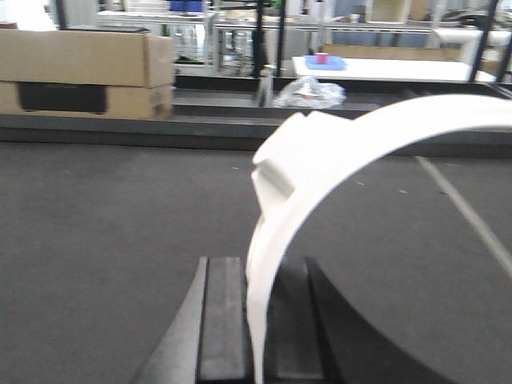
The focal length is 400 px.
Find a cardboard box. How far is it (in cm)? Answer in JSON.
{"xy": [50, 56], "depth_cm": 100.8}
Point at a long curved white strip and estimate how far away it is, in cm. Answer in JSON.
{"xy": [315, 151], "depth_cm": 9.5}
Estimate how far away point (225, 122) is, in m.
1.186
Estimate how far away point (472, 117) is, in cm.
8.5
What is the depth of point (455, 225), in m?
0.778
